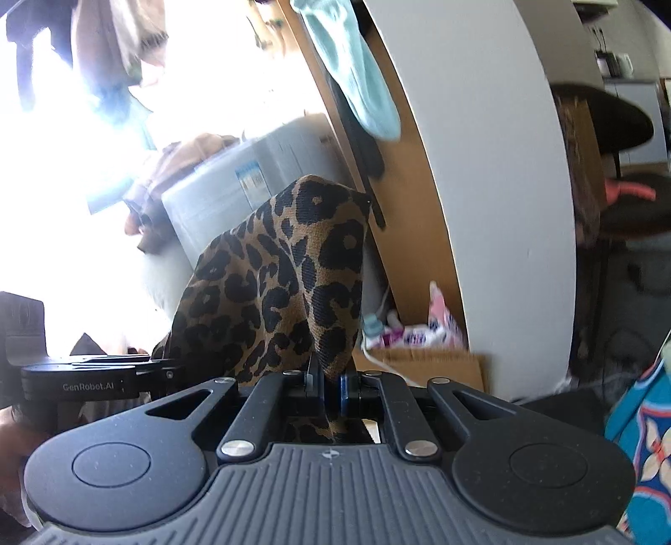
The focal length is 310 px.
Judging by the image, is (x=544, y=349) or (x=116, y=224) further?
(x=116, y=224)

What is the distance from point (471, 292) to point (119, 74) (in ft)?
2.719

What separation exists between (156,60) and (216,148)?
1.768 ft

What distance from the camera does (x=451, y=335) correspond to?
69.1cm

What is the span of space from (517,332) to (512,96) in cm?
41.8

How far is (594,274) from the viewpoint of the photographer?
0.621 metres

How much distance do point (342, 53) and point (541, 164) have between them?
0.494m

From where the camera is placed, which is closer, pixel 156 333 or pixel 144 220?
pixel 144 220

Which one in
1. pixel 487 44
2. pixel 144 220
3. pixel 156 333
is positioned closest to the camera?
pixel 487 44

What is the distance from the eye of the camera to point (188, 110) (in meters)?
1.034

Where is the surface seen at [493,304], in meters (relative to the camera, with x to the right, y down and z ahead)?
(0.283, 0.040, 0.519)

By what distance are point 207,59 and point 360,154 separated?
2.376ft

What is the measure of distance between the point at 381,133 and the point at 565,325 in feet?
1.918

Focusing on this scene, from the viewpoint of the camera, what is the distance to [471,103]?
0.384 metres

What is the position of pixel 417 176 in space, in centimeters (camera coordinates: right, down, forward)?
(20.4, -27.0, 75.1)

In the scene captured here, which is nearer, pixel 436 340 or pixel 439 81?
pixel 439 81

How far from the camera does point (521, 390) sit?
1.913ft

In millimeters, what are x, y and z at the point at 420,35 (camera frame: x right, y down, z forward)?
(127, -375, 354)

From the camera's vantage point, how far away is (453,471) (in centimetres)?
4.8

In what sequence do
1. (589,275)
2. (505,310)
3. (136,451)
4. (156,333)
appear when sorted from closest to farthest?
(136,451) < (505,310) < (589,275) < (156,333)

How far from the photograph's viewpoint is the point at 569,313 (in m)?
0.460

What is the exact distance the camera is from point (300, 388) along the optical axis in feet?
0.307

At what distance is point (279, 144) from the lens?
2.205ft
